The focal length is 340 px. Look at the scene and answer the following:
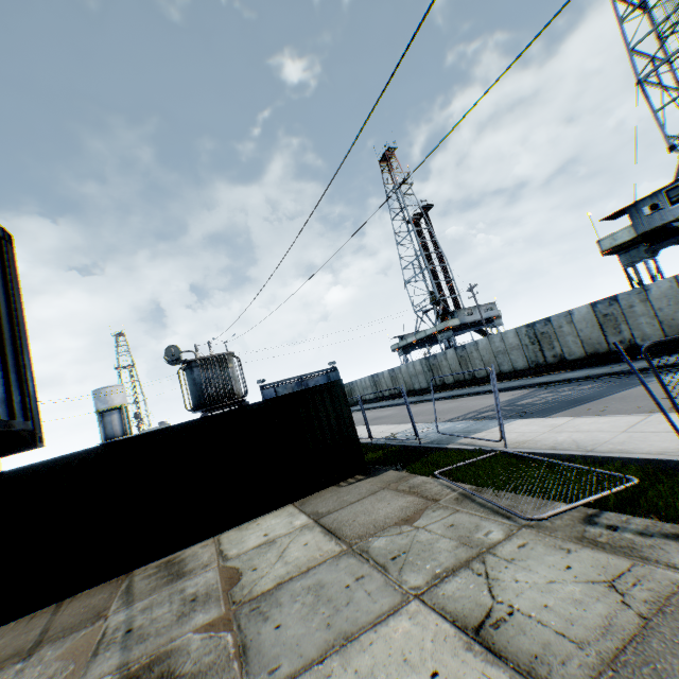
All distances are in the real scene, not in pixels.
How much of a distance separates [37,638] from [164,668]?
3.80 metres

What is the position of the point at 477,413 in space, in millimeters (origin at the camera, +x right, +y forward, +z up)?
(6614, 16219, -3523)

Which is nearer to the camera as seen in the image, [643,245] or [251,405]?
[251,405]

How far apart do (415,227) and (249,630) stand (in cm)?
5514

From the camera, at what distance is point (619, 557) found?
12.5 feet

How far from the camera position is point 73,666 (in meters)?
4.77

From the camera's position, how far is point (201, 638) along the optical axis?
457cm

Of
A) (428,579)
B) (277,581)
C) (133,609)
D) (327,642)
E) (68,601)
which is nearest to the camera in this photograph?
(327,642)

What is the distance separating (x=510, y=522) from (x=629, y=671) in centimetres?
266

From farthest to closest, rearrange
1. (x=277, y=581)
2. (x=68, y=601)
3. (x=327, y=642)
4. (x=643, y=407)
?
(x=643, y=407) → (x=68, y=601) → (x=277, y=581) → (x=327, y=642)

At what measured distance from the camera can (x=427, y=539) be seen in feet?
17.8

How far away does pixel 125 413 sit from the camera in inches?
1951

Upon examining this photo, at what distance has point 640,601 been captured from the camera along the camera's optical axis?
3174 mm

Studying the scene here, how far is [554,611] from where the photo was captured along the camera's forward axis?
3336mm

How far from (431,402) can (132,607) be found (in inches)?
909

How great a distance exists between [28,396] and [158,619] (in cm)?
403

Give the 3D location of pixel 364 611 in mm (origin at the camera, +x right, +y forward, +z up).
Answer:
(304, 4145, -3322)

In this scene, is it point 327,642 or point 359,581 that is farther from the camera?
point 359,581

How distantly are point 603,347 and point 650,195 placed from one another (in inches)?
335

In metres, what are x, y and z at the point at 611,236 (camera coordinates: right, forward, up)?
(16.19, 20.20, 6.16)

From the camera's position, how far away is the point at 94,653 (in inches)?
195

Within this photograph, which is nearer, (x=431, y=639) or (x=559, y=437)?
(x=431, y=639)

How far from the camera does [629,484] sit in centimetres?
508
